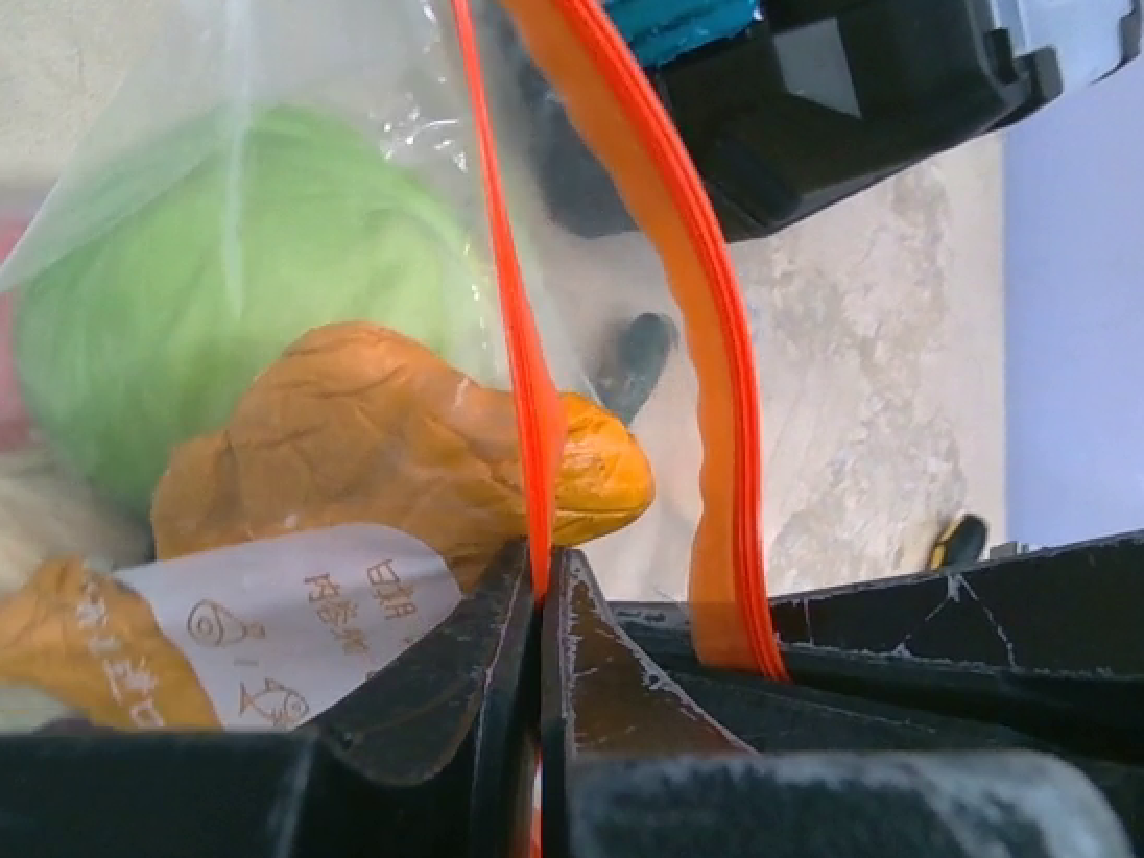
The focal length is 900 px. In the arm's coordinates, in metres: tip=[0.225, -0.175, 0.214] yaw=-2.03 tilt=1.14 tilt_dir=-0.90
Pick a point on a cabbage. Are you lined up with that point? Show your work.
Cabbage: at (295, 236)
Going straight down, the gripper lands at: (547, 562)
Error right in the picture ≈ -0.024 m
Error up in the picture ≈ 0.062 m
Picture right, in the arm's axes = (cos(yaw), sin(yaw)) = (cos(-2.03), sin(-2.03)) = (-0.443, -0.896)
Picture up, in the arm's axes = (-sin(yaw), cos(yaw)) = (0.896, -0.443)
Move = error right × picture right + error up × picture up = -0.024 × (-0.443, -0.896) + 0.062 × (0.896, -0.443) = (0.066, -0.006) m
New position = tip + move = (0.225, -0.175) + (0.066, -0.006) = (0.291, -0.181) m
Length of the move = √(0.066² + (-0.006)²) = 0.066 m
Lined up (within 0.02 m)? 0.066 ≥ 0.02, so no
